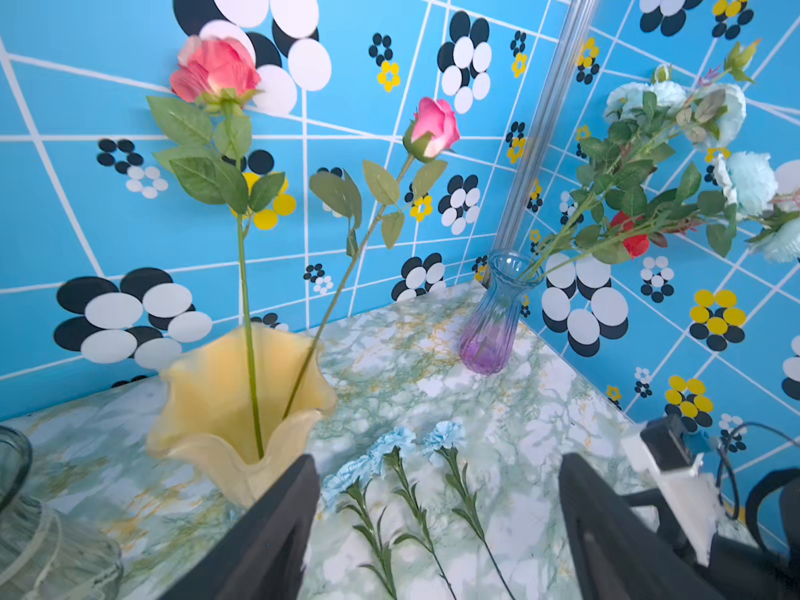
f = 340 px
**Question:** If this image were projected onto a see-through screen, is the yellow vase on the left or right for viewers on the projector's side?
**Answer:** left

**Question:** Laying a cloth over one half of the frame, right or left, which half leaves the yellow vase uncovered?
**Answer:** right

